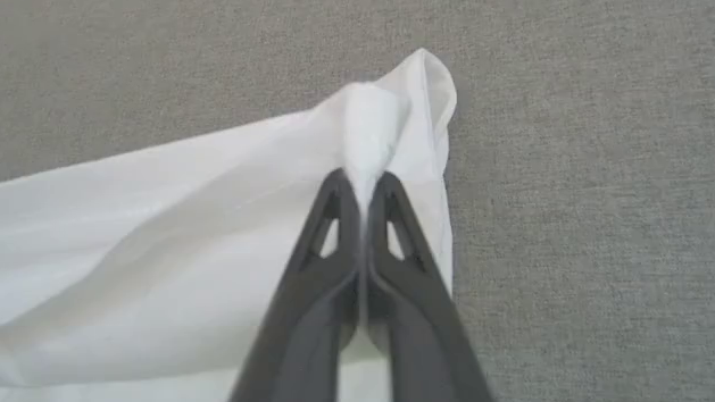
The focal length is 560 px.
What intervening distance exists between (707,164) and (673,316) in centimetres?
5.5

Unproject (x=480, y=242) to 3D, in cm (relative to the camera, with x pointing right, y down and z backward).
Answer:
(4.7, 1.6, -22.1)

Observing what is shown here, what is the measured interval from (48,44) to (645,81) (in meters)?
0.400

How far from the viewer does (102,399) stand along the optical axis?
25.3 centimetres

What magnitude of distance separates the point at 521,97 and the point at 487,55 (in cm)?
2.8

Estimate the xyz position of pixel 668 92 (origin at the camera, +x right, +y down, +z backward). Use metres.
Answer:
(0.118, -0.041, -0.211)

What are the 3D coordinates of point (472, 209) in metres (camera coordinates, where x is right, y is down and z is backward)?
(0.046, 0.003, -0.227)

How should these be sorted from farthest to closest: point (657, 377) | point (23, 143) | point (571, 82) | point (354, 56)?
point (23, 143), point (354, 56), point (571, 82), point (657, 377)

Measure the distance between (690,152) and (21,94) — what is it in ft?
1.359

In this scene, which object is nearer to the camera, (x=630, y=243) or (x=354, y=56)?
(x=630, y=243)

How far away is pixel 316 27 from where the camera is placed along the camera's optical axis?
0.969 ft

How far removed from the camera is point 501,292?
0.213 metres

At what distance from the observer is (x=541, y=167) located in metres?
0.221

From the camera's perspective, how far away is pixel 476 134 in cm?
23.6

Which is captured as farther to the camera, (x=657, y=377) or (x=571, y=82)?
(x=571, y=82)

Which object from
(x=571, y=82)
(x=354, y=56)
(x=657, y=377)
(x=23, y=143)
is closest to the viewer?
(x=657, y=377)

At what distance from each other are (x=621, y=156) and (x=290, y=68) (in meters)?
0.165

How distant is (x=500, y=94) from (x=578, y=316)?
3.70 inches

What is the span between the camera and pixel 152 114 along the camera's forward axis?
0.322 meters

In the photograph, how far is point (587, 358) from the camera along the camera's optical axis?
7.73 inches

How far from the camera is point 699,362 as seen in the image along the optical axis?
0.603 ft

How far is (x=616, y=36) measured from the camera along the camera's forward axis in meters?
0.227

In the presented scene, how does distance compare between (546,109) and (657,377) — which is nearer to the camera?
(657,377)
